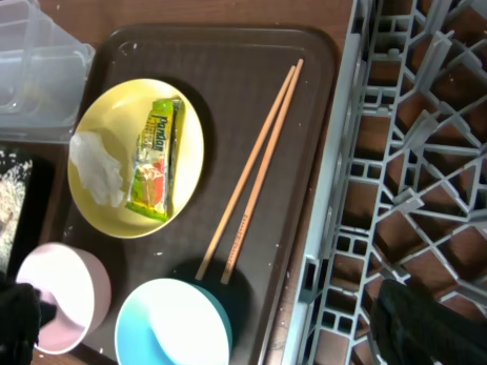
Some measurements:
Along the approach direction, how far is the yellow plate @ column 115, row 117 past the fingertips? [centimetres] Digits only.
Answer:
35.2
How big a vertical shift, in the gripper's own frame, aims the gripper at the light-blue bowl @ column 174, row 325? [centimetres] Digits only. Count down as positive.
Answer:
+20.9
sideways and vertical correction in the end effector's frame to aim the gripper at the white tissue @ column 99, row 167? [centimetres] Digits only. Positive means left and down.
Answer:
[+12.0, +7.3]
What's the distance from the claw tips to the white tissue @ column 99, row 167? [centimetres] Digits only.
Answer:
33.2
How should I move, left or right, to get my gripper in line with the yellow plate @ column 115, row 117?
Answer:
left
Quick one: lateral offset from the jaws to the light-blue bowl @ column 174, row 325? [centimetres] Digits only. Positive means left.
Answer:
+2.8
